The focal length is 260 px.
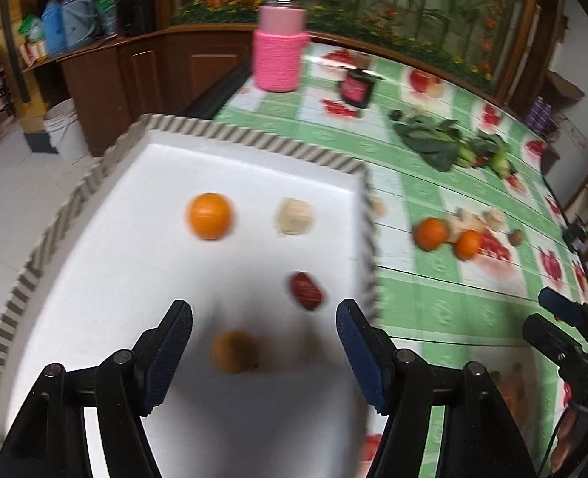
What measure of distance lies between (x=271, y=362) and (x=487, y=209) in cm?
34.3

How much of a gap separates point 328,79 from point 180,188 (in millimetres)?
402

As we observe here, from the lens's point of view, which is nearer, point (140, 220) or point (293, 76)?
point (140, 220)

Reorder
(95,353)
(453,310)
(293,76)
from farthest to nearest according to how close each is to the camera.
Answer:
1. (293,76)
2. (453,310)
3. (95,353)

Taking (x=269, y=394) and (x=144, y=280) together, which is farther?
(x=144, y=280)

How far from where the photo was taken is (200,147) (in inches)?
9.16

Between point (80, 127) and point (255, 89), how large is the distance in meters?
1.502

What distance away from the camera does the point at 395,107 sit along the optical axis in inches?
16.87

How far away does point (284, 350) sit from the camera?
154mm

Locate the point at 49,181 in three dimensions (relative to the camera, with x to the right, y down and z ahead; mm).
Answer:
(-1543, -373, 1097)

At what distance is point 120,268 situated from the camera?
0.155m

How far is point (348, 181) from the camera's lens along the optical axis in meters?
0.244

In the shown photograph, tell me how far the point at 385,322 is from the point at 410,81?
513 mm

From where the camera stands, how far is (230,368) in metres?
0.134

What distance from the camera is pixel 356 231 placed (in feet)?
0.715

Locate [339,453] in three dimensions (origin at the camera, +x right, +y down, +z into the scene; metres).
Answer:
(0.032, 0.128, 0.117)

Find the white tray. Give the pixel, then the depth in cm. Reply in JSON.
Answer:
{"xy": [63, 228], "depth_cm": 13.2}

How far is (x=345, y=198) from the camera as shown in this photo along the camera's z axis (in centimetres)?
24.5
